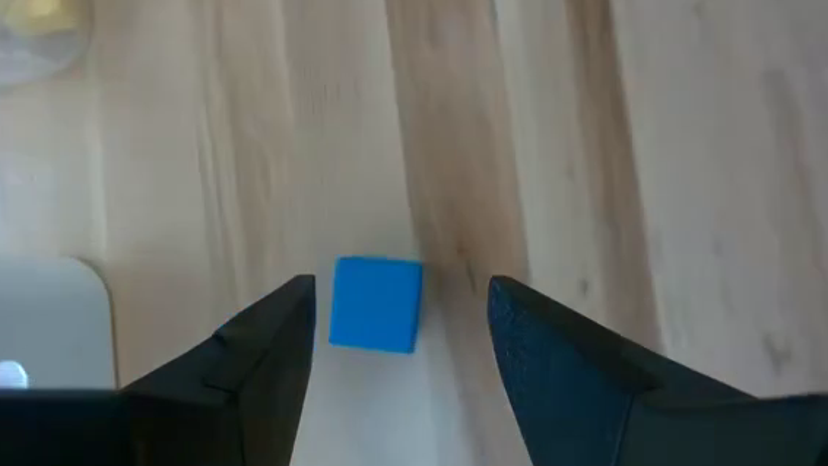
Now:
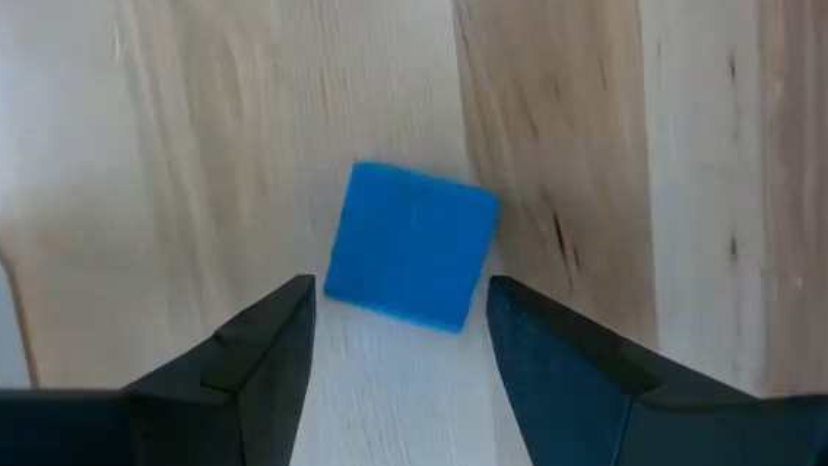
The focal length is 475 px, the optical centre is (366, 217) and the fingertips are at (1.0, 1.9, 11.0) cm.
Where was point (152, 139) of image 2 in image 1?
[212, 207]
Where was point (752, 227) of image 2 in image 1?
[594, 272]
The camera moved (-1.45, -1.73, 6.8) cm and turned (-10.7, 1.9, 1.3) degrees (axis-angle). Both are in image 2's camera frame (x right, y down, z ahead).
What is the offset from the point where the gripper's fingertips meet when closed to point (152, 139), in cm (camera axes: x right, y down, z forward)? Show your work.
Same point in image 1: (212, 207)
Lens distortion: small
Corrected for the turn = (212, 207) rotated by (10.7, -1.9, -1.3) degrees = (190, 120)
Shift in x = 190 - 152 = 38 px
Pixels from centre = 190 - 366 = -176 px
Depth = (focal length · move right - pixels from centre · move ahead) / shift = (475 · (-1.45) - (-176) · 6.8) / 38 = (-688.75 - (-1196.8)) / 38 = 508.05 / 38 = 13.4 cm
Right of the camera = (x - centre x) · depth / focal length = (152 - 366) · 13.4 / 475 = -6.0 cm
Down from the camera = (y - centre y) · depth / focal length = (139 - 217) · 13.4 / 475 = -2.2 cm
From the fingertips = (right, down, depth) - fingertips = (-6.0, -2.2, 13.4) - (1.0, 1.9, 11.0) = (-7.0, -4.1, 2.4) cm
Between the fingers? no
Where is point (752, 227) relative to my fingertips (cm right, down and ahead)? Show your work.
Same point in image 1: (594, 272)
Lens distortion: small
Corrected for the turn = (594, 272) rotated by (10.7, -1.9, -1.3) degrees = (574, 178)
Shift in x = 574 - 752 = -178 px
Pixels from centre = 574 - 366 = 208 px
Depth = (focal length · move right - pixels from centre · move ahead) / shift = (475 · (-1.45) - 208 · 6.8) / (-178) = (-688.75 - 1414.4) / (-178) = -2103.15 / (-178) = 11.8 cm
Right of the camera = (x - centre x) · depth / focal length = (752 - 366) · 11.8 / 475 = 9.6 cm
Down from the camera = (y - centre y) · depth / focal length = (227 - 217) · 11.8 / 475 = 0.2 cm
From the fingertips = (right, down, depth) - fingertips = (9.6, 0.2, 11.8) - (1.0, 1.9, 11.0) = (8.6, -1.7, 0.8) cm
Between the fingers? no
